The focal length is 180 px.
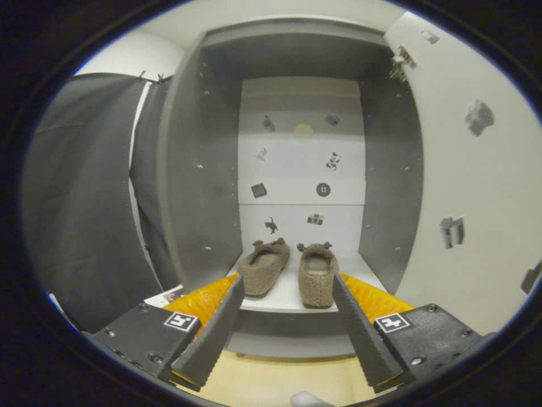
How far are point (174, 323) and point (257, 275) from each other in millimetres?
230

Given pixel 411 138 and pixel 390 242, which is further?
pixel 390 242

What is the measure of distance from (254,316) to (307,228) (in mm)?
337

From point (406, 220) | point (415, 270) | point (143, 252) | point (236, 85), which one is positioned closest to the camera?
point (415, 270)

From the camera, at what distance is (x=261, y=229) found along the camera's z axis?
50.5 centimetres

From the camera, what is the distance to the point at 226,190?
41.3 cm

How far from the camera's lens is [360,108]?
16.71 inches

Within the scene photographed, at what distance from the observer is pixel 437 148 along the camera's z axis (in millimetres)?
149

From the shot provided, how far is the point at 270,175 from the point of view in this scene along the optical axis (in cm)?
48.2

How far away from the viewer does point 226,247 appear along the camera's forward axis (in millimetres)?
406

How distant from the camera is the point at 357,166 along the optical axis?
449mm

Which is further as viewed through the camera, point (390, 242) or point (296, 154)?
point (296, 154)

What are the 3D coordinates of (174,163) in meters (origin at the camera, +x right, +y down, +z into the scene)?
(-0.135, -0.064, 0.229)

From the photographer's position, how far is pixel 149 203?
0.778 m

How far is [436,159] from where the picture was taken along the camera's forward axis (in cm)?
15.6

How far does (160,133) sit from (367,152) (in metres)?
0.465

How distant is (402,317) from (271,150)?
47.9cm

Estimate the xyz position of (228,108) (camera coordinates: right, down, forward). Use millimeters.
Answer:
(-109, -267, 390)

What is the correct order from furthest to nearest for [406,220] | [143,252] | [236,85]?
1. [143,252]
2. [236,85]
3. [406,220]

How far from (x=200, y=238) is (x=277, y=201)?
0.815ft

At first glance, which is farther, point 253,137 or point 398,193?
point 253,137

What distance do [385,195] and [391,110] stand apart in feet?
0.668

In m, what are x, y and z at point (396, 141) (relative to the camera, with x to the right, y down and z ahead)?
(0.225, -0.134, 0.264)
